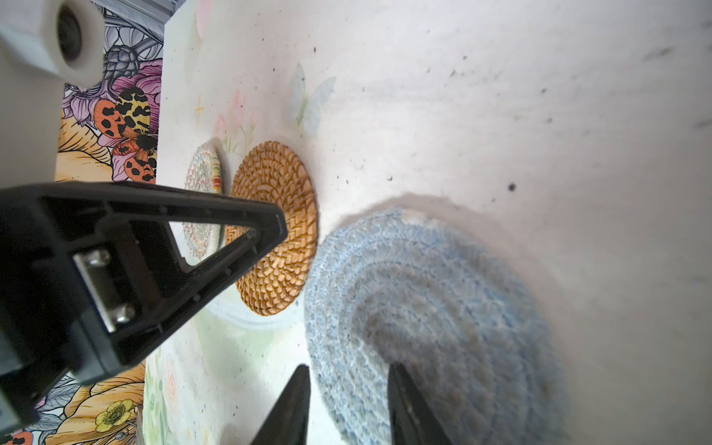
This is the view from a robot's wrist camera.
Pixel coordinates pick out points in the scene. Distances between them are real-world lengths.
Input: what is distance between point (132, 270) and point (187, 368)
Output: approx. 28 centimeters
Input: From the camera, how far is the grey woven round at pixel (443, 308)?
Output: approx. 8 centimeters
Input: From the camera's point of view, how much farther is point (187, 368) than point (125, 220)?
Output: approx. 21 centimeters
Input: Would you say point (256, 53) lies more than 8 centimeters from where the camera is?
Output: yes
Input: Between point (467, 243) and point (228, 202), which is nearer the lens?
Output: point (467, 243)
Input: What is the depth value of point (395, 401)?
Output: approx. 8 centimeters
